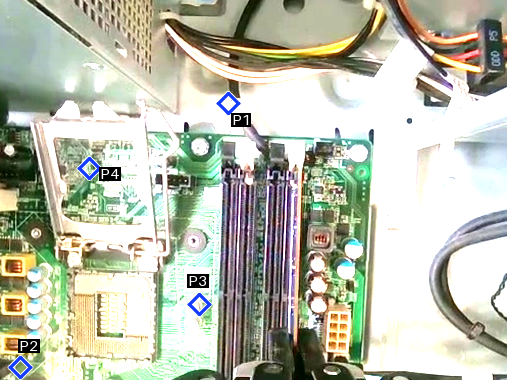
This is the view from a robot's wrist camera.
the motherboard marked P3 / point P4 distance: 0.081 m.
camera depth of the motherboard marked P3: 0.186 m.
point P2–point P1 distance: 0.162 m.
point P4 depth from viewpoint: 0.190 m.
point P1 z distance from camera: 0.196 m.
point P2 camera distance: 0.192 m.
